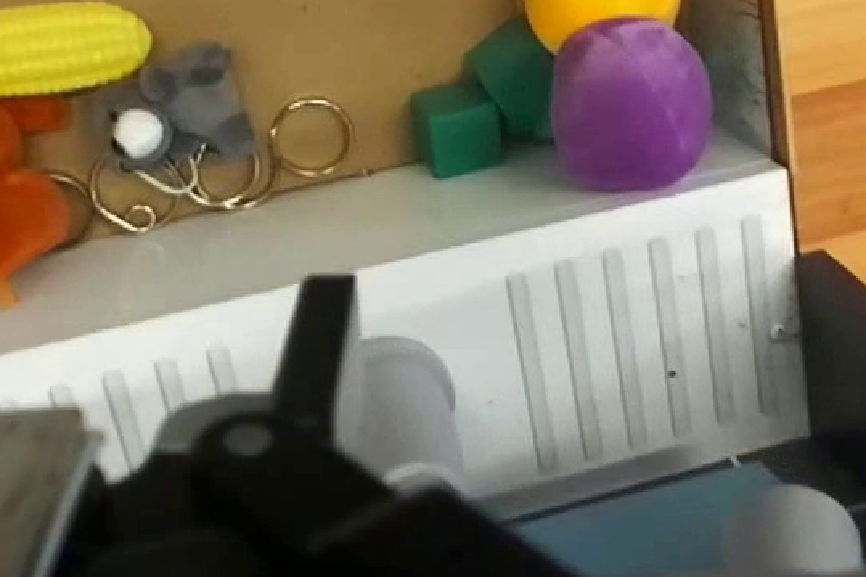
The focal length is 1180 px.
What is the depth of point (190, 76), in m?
0.462
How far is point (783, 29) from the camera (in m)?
0.433
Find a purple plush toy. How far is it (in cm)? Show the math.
Position in the image: (632, 100)
Opposite edges: (631, 18), (631, 190)
Span in the image = 190 − 18 = 172 px
Real span ≈ 6.4 cm
Depth = focal length × real span ÷ span in the image = 1180 × 6.4 ÷ 172 = 43.9 cm
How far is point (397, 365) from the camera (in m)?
0.421
